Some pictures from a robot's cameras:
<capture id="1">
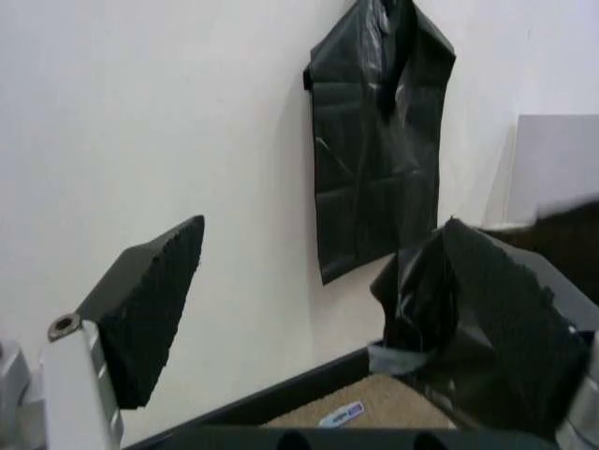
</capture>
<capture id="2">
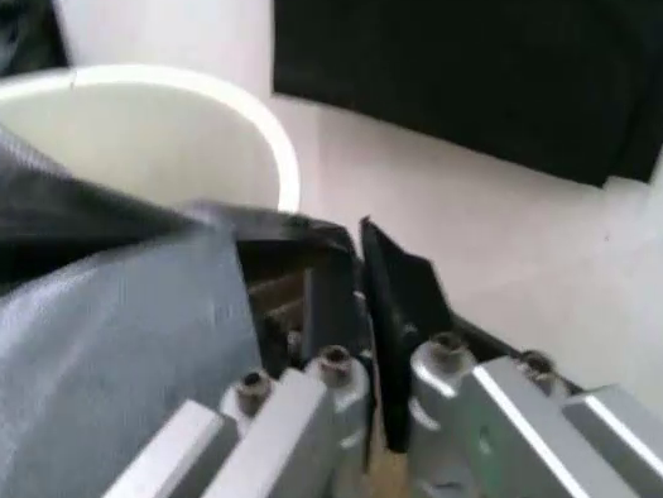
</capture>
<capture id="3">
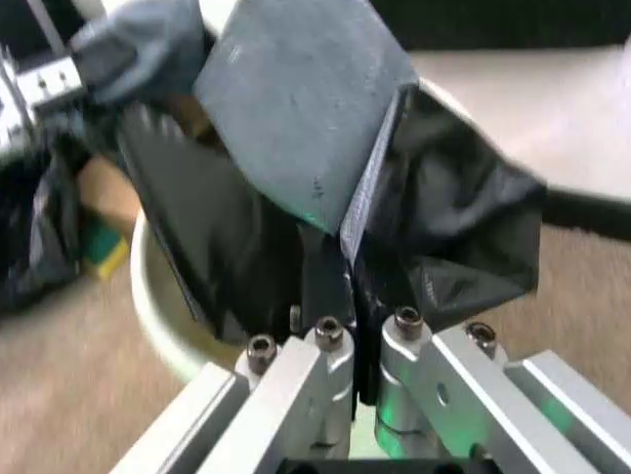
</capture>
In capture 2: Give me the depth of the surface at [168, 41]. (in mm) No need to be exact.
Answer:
595 millimetres.
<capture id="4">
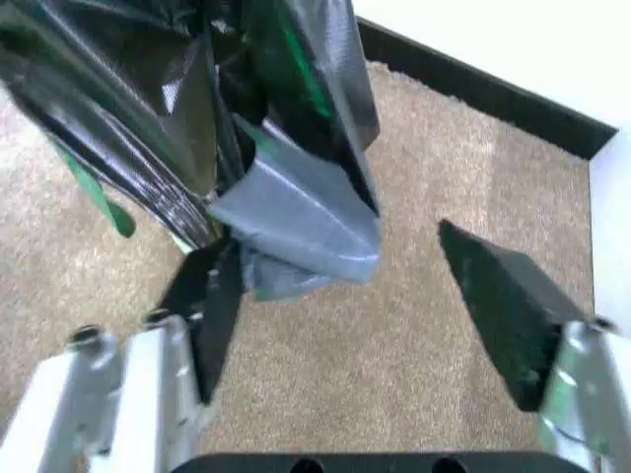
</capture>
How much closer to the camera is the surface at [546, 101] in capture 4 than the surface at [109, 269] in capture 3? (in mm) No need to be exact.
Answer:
89 millimetres.
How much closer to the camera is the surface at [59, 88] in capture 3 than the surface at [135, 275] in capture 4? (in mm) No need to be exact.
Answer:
226 millimetres.
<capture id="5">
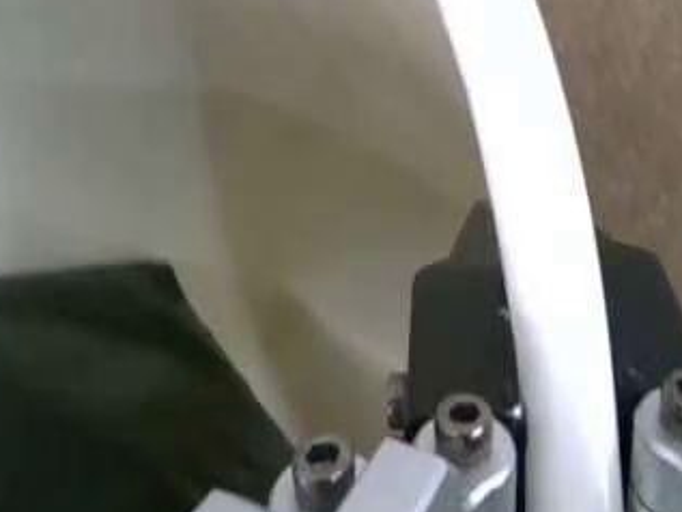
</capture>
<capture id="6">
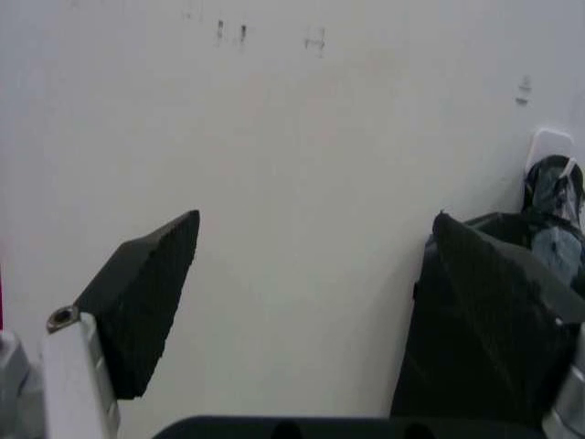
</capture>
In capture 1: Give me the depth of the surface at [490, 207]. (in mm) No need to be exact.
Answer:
752 millimetres.
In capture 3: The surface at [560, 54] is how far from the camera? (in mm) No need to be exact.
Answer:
398 millimetres.
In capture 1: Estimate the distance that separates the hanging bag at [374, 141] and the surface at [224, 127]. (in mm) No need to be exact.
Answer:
253 millimetres.
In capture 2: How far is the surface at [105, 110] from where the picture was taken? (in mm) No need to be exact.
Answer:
296 millimetres.
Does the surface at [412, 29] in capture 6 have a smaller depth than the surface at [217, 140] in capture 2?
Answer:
No.
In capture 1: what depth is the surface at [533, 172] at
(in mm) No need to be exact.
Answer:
705 millimetres.
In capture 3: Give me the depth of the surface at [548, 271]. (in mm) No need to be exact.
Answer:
482 millimetres.
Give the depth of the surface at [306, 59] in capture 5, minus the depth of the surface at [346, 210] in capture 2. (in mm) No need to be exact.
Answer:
-312 millimetres.
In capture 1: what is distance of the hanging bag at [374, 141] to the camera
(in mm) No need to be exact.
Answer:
522 millimetres.
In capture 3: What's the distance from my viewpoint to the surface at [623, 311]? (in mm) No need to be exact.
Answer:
433 millimetres.
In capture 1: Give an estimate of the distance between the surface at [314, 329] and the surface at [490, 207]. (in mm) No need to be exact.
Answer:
512 millimetres.
